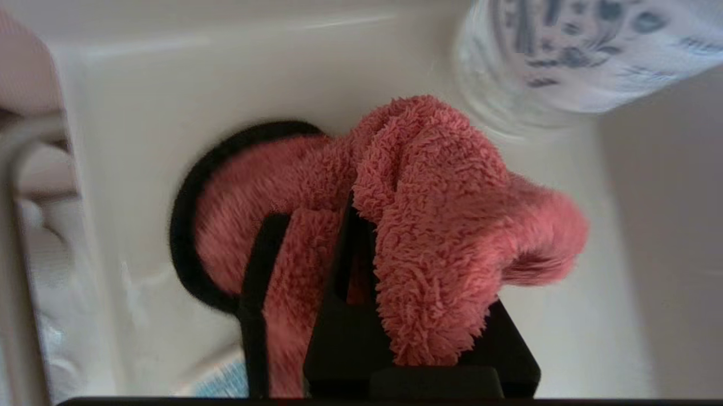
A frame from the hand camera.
camera-to-pixel x=155, y=125 distance - 16.0 cm.
pixel x=364, y=18 camera range - 17.3 cm.
3D dist pixel x=126, y=292 to pixel x=364, y=18 - 16.0 cm.
measured distance pixel x=275, y=68 to pixel x=137, y=198 - 8.3 cm.
measured depth of pixel x=275, y=68 - 17.0 cm.
distance camera to pixel x=137, y=198 - 15.6 cm.
3D distance between pixel x=222, y=78 and pixel x=155, y=125 - 3.6 cm.
